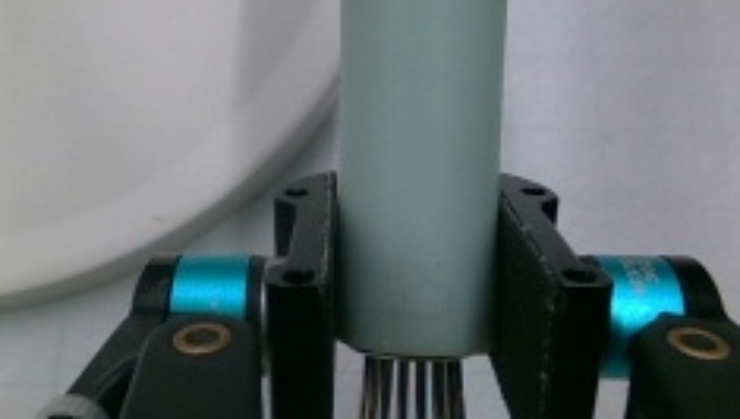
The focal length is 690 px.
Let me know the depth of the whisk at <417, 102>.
The distance between the lens and the whisk at <417, 102> is 7.9 cm.
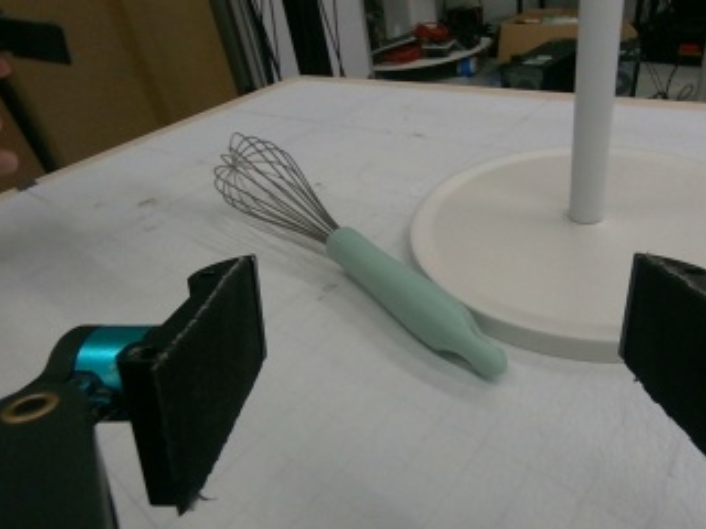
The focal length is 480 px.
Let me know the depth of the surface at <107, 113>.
The distance between the lens and the surface at <107, 113> is 181.4 cm.
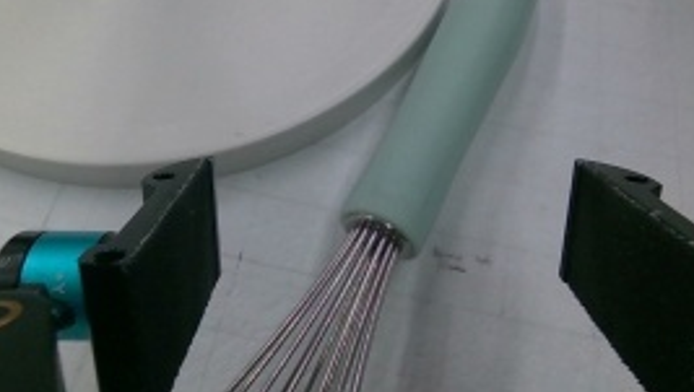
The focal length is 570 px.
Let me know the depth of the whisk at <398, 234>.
The distance between the lens and the whisk at <398, 234> is 13.7 cm.
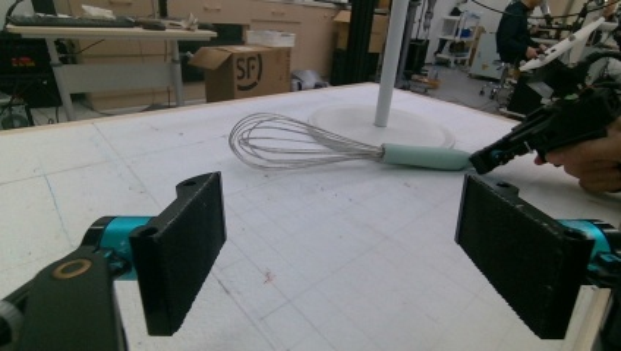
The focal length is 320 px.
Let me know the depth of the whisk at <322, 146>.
The distance between the lens and the whisk at <322, 146> is 41.0 cm.
